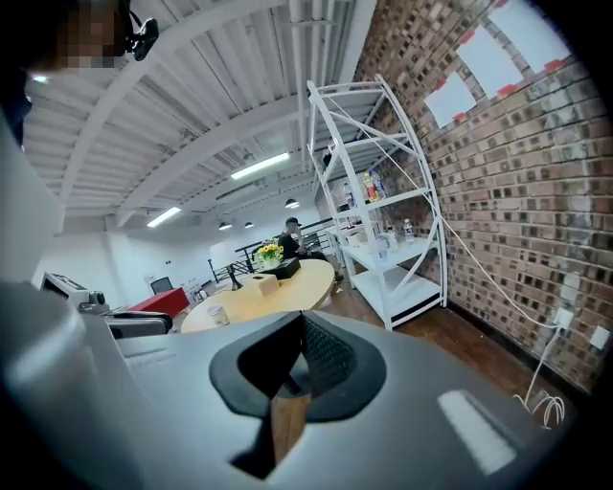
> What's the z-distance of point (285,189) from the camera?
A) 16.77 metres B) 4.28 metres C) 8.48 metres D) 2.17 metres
B) 4.28 metres
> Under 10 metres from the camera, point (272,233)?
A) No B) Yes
B) Yes
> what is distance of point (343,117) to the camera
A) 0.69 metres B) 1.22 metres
A) 0.69 metres
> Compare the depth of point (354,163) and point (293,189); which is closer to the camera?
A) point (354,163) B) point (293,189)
A) point (354,163)
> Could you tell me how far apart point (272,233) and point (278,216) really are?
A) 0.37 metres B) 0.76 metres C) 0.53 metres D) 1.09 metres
C) 0.53 metres
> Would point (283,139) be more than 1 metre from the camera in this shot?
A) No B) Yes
B) Yes
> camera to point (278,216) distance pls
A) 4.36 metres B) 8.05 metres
A) 4.36 metres
